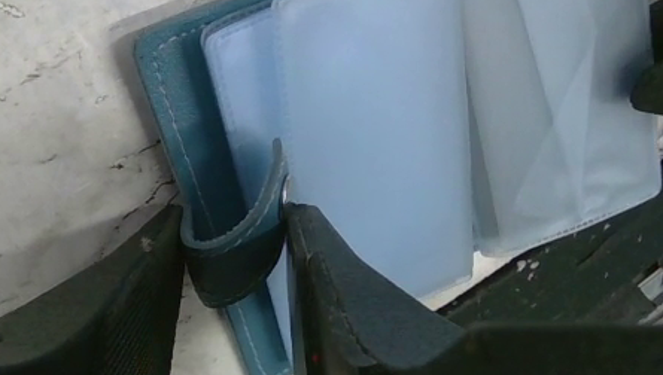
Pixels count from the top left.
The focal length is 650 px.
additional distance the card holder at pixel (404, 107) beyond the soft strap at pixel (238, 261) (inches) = 1.1
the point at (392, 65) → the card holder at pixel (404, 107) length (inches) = 0.5
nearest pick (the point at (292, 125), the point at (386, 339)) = point at (386, 339)
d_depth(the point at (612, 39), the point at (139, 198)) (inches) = 1.2
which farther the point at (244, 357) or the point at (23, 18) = point at (244, 357)
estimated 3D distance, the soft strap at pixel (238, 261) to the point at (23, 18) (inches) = 2.5
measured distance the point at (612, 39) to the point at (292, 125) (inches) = 3.6
